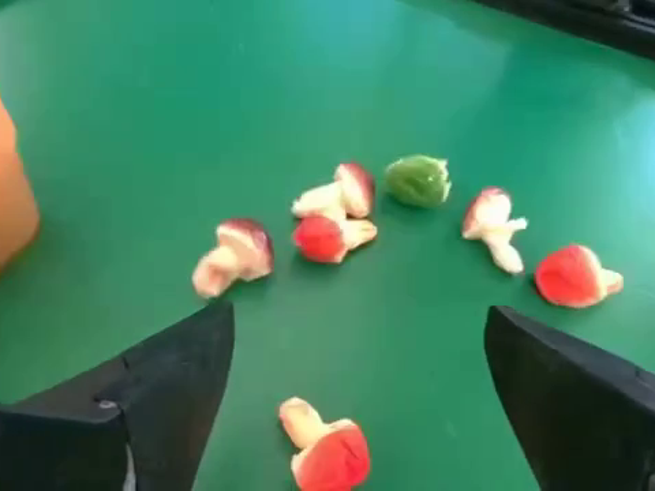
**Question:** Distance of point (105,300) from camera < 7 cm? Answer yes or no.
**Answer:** no

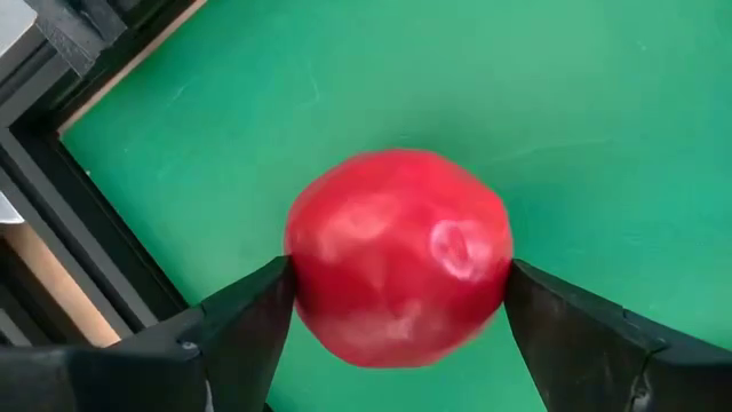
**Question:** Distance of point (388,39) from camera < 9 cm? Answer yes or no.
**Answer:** no

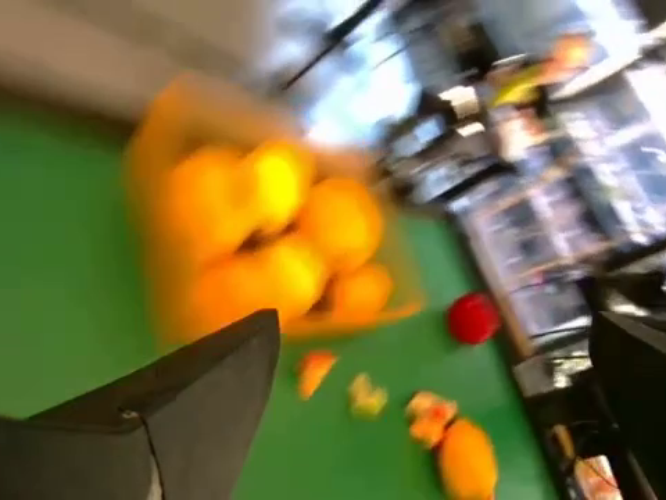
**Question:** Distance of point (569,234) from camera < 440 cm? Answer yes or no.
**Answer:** yes

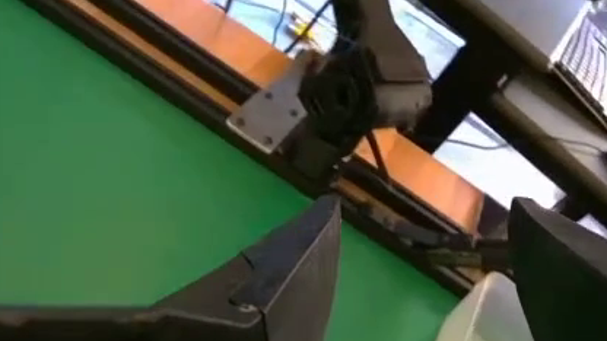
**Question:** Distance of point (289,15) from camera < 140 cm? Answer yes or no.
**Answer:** no

